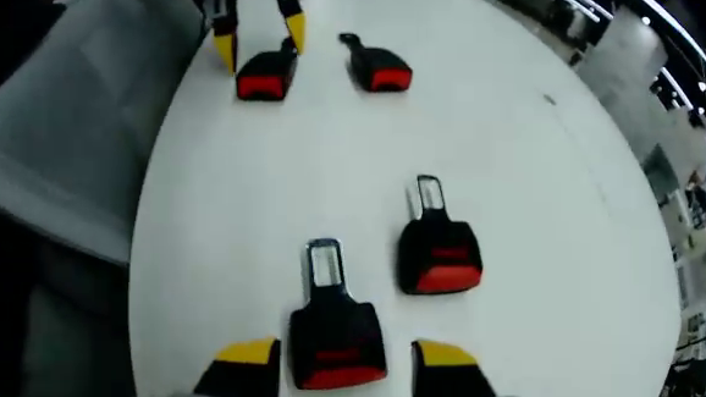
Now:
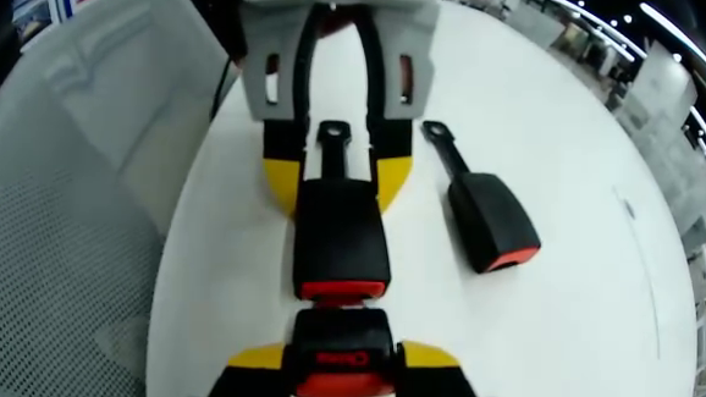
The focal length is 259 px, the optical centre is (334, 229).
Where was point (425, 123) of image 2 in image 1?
[341, 35]
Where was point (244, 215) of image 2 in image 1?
[221, 83]
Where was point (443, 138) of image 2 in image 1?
[352, 39]
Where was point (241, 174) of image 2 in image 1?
[219, 68]
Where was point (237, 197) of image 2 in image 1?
[217, 78]
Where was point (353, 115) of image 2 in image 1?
hidden
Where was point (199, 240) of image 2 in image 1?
[193, 99]
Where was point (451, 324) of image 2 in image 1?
[351, 114]
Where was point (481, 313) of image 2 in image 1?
[375, 111]
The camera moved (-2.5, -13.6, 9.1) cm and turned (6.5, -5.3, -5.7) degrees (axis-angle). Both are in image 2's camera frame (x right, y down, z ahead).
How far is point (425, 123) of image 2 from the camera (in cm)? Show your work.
In image 1: (341, 35)
Lens distortion: too large to triangulate
Depth ≈ 22.6 cm
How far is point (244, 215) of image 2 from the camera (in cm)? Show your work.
In image 1: (221, 83)
Lens distortion: too large to triangulate
Depth ≈ 17.1 cm
